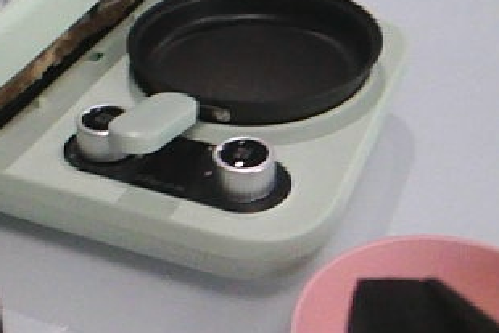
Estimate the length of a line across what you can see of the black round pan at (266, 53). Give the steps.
Real size ≈ 15.6 cm
Edge pixels: (129, 53), (379, 53)
Size in pixels = 379 - 129 = 250 px
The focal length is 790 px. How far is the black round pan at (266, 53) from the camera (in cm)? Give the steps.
Depth = focal length * real size / size in pixels = 790 * 15.6 / 250 = 49.3 cm
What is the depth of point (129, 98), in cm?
49.7
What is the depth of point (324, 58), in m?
0.527
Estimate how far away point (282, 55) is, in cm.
53.5
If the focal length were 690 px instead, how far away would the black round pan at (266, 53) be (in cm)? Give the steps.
Depth = focal length * real size / size in pixels = 690 * 15.6 / 250 = 43.1 cm
